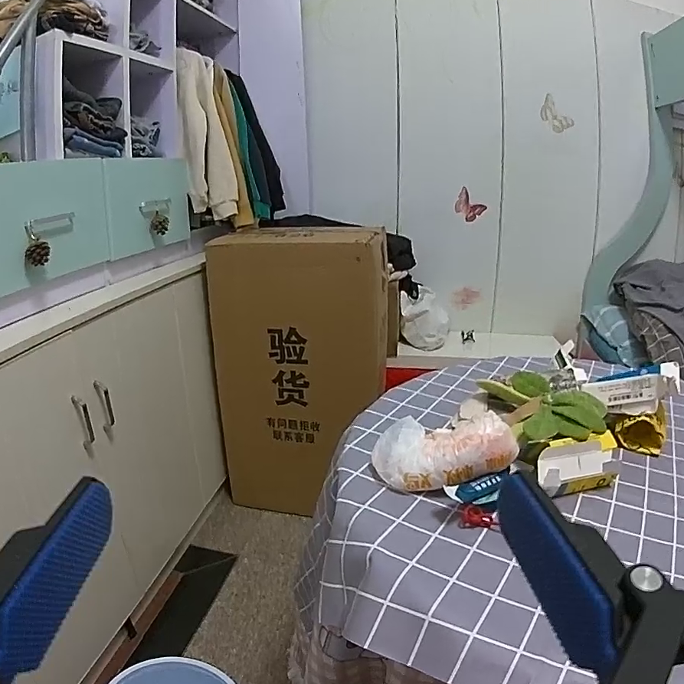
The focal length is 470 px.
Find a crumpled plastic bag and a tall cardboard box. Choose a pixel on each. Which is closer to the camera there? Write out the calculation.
Crumpled plastic bag: at (441, 451), depth: about 38.2 cm
Tall cardboard box: at (299, 363), depth: about 123.9 cm
Compare the depths: 38.2 < 123.9
Answer: crumpled plastic bag
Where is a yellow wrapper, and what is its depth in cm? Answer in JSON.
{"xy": [644, 428], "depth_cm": 41.5}
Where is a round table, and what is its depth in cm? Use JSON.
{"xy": [682, 524], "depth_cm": 29.3}
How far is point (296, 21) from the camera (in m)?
1.496
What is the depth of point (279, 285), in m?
1.177
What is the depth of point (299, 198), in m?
1.741
